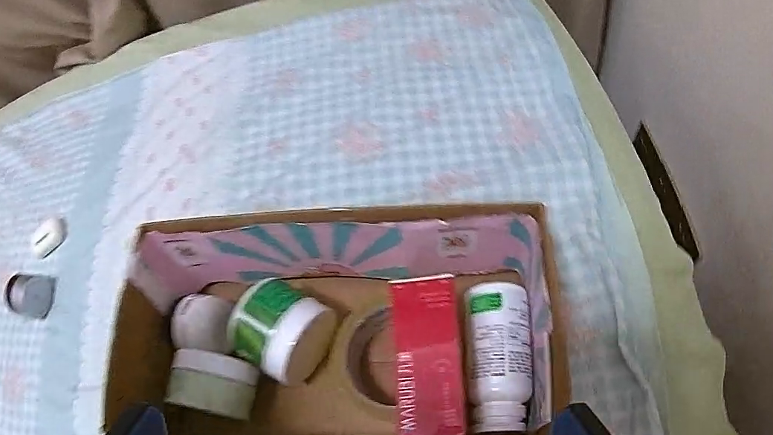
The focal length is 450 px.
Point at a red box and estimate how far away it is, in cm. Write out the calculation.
Pixel: (430, 395)
Endpoints: (396, 359), (461, 356)
Size in pixels = √((461 - 396)² + (359 - 356)²) = 65 px
Physical size ≈ 3.9 cm
Depth = focal length × physical size / size in pixels = 450 × 3.9 / 65 = 27.0 cm
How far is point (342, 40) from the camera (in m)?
0.521
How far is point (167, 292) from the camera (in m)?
0.360
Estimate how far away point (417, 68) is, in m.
0.477
